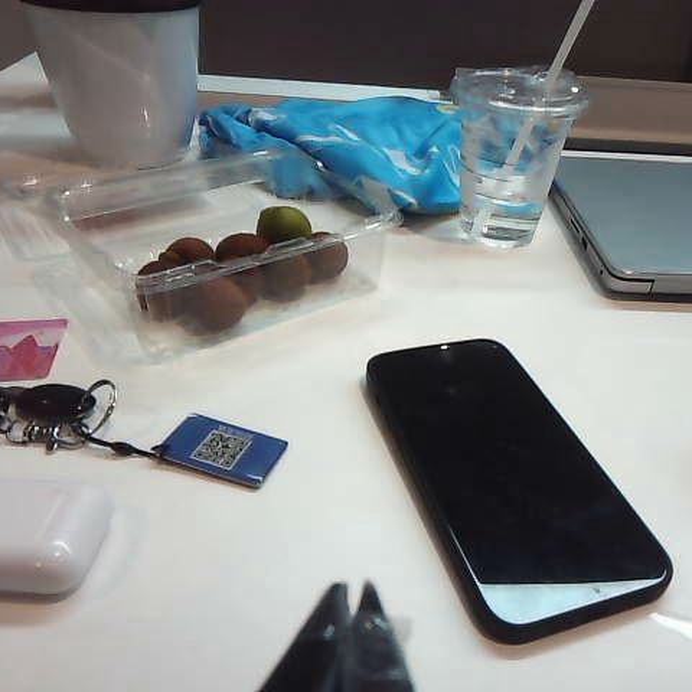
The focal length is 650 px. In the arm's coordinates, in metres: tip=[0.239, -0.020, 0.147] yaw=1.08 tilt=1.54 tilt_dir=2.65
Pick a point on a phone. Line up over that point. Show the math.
Phone: pixel (516, 485)
Where the gripper would land: below the image
Gap right in the image ~ 0.058 m
Gap up in the image ~ 0.149 m
Image right, in the arm's axes = (cos(yaw), sin(yaw)) = (cos(1.08), sin(1.08)) = (0.471, 0.882)
Image up, in the arm's axes = (-sin(yaw), cos(yaw)) = (-0.882, 0.471)
Move = gap right * image right + gap up * image up = 0.058 * (0.471, 0.882) + 0.149 * (-0.882, 0.471) = (-0.104, 0.121) m
Goal = tip + move = (0.239, -0.020) + (-0.104, 0.121) = (0.135, 0.101) m
Distance to move = sqrt((-0.104)**2 + 0.121**2) = 0.160 m
Lined up before moving (within 0.02 m)? 0.160 >= 0.02, so no
